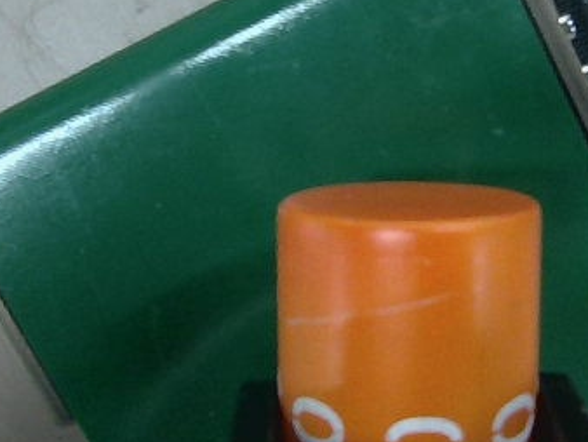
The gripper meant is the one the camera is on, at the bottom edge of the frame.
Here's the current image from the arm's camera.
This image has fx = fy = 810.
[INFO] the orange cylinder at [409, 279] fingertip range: 0.046 m
